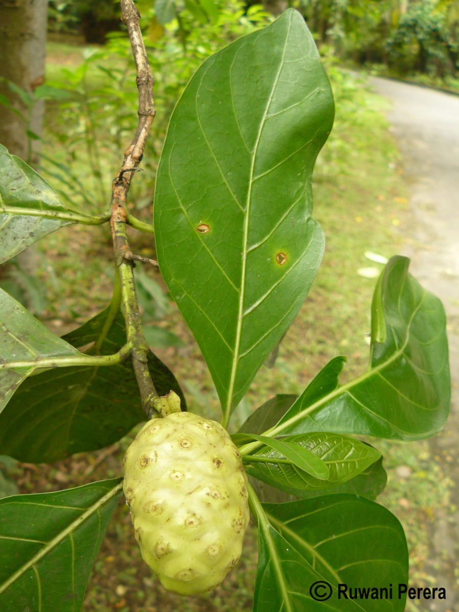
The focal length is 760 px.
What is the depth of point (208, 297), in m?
0.39
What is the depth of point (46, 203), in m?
0.38
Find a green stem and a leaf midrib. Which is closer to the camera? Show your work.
Green stem: at (134, 317), depth ≈ 35.7 cm
Leaf midrib: at (246, 244), depth ≈ 39.4 cm
Compare the depths: 35.7 < 39.4
Closer to the camera: green stem
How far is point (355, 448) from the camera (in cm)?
35.0
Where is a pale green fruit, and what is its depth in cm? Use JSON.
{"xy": [186, 501], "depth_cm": 30.5}
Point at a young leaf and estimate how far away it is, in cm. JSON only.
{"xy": [243, 196], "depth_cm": 39.2}
